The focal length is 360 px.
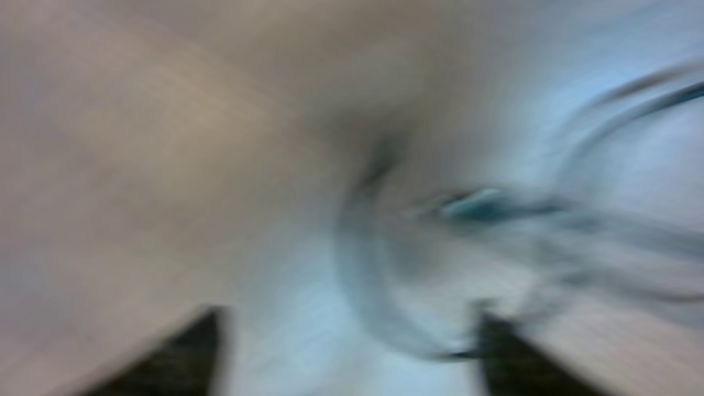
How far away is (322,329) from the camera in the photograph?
9.09 inches

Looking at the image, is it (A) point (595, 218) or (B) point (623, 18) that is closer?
(B) point (623, 18)

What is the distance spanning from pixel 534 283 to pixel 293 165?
14.6 centimetres

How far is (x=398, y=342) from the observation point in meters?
0.218

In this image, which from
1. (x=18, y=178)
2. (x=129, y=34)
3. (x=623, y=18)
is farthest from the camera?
(x=18, y=178)

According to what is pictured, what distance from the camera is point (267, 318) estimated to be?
0.241 m

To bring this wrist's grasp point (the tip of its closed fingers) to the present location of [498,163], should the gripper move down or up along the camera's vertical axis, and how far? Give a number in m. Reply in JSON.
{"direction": "up", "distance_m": 0.051}

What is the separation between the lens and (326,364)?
9.37 inches

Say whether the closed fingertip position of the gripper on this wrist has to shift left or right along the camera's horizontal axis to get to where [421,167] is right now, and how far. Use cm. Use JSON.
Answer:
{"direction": "right", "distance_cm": 3.7}

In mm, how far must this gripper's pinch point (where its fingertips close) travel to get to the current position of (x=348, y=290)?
125

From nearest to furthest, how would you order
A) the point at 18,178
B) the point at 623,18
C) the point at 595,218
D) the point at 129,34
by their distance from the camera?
the point at 623,18 < the point at 595,218 < the point at 129,34 < the point at 18,178

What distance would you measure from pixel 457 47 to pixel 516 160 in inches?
2.39

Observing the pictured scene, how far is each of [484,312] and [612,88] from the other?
4.95 inches

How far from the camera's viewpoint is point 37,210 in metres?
0.276

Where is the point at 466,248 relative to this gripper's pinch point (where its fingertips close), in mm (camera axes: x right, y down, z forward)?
(62, -7, 96)

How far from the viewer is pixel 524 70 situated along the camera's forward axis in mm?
163

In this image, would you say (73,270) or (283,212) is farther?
(73,270)

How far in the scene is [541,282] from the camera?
185 millimetres

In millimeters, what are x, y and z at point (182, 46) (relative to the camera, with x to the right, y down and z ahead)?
(-99, -88, 206)

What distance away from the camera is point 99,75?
8.93 inches

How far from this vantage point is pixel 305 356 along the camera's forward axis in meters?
0.241

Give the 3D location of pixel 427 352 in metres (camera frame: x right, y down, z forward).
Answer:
(0.045, 0.093, 0.215)

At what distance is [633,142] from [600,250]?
0.174 ft

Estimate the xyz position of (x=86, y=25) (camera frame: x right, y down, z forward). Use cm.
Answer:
(-16.6, -10.7, 22.0)

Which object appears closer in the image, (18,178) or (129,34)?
(129,34)

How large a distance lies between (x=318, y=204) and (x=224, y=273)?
0.288ft

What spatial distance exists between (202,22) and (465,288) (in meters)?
0.209
